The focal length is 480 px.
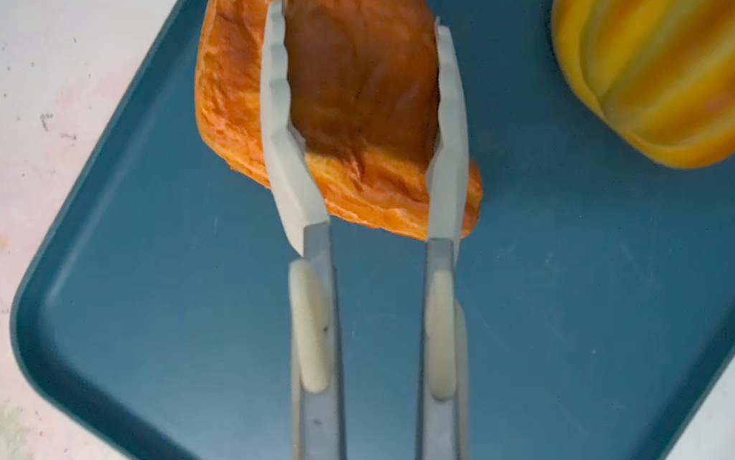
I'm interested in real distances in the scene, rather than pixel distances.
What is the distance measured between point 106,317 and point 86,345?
0.02 metres

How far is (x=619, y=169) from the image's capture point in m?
0.21

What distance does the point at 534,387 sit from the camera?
0.21m

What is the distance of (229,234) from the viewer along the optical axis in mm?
216

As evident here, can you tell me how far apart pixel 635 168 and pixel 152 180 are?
211 millimetres

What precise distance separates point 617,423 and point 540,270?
74 millimetres

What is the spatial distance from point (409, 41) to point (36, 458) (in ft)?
0.77

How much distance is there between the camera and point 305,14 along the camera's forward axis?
163 mm

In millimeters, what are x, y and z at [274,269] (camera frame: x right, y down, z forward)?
(-41, 18, 214)

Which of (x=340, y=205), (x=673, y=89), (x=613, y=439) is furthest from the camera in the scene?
(x=613, y=439)

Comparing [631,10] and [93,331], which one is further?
[93,331]

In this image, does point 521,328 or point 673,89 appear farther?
point 521,328

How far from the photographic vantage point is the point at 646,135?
0.19m

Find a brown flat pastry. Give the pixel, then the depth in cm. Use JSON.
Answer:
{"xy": [358, 93], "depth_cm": 15.7}

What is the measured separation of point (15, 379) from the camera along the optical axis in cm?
21.8

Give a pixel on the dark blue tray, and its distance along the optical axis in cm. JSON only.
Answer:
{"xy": [158, 294], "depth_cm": 21.6}

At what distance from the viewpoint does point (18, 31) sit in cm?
22.8

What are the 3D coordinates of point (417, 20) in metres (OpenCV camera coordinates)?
(0.017, -0.062, 0.166)

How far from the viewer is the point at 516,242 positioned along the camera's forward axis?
0.697 ft
